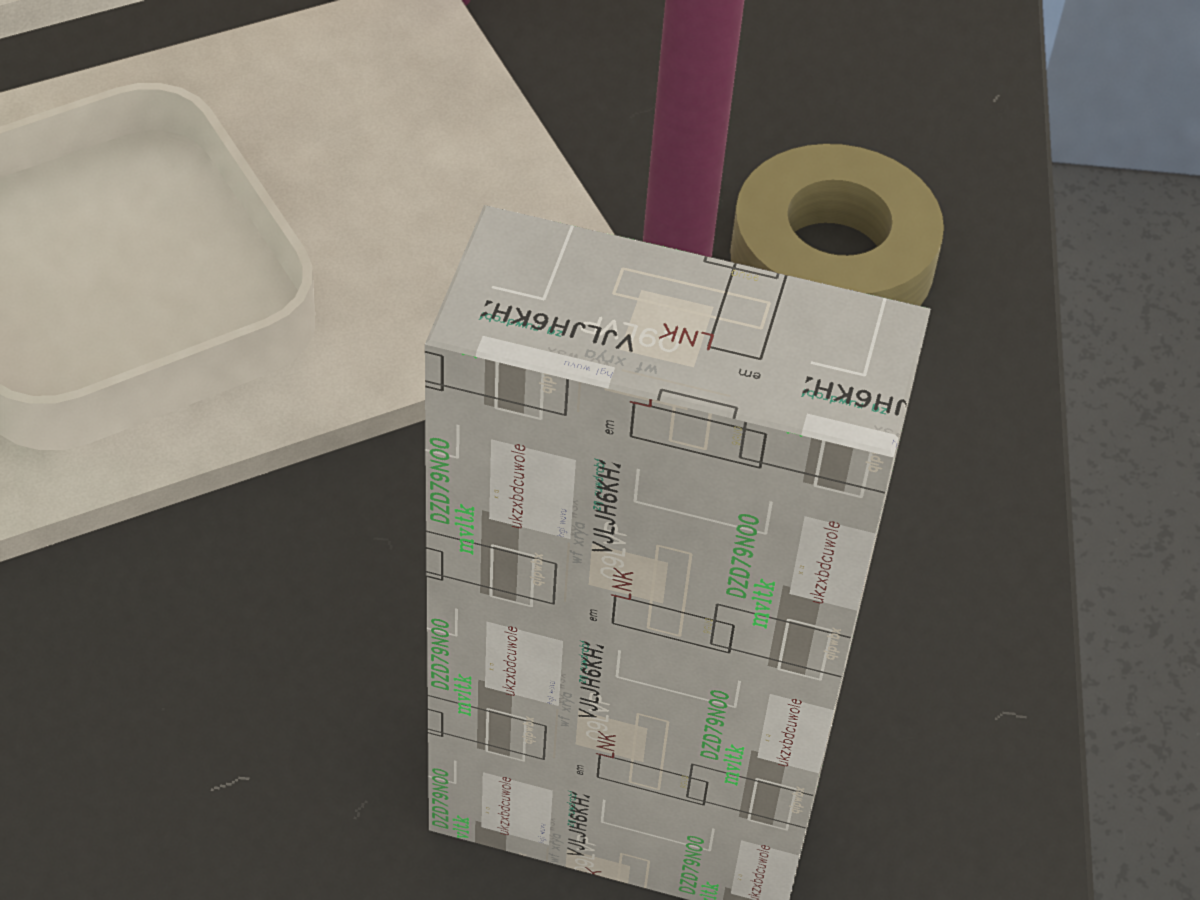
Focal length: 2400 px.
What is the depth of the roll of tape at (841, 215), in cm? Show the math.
Actual size ~ 6.2 cm
Edges: (740, 192), (941, 238)
Apparent size = sqrt((941 - 740)**2 + (238 - 192)**2) = 206 px
Distance from the camera = focal length * actual size / apparent size = 2400 * 6.2 / 206 = 72.2 cm
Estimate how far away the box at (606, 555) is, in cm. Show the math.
Actual size ~ 9.3 cm
Edges: (426, 513), (857, 615)
Apparent size = sqrt((857 - 426)**2 + (615 - 513)**2) = 443 px
Distance from the camera = focal length * actual size / apparent size = 2400 * 9.3 / 443 = 50.4 cm
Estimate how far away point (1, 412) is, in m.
0.663
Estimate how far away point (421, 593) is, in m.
0.658
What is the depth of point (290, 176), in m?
0.742
